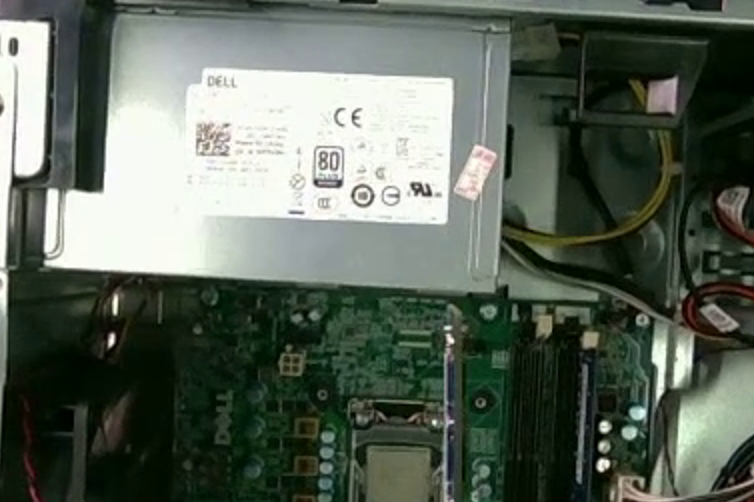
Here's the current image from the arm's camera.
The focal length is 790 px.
Input: How long would the power supply @ <299, 159> be if I held it up to a ruler? Round it.
Output: 0.11 m.
Input: narrower than 0.06 m, the power supply @ <299, 159>? Reply YES or NO.
Output: NO.
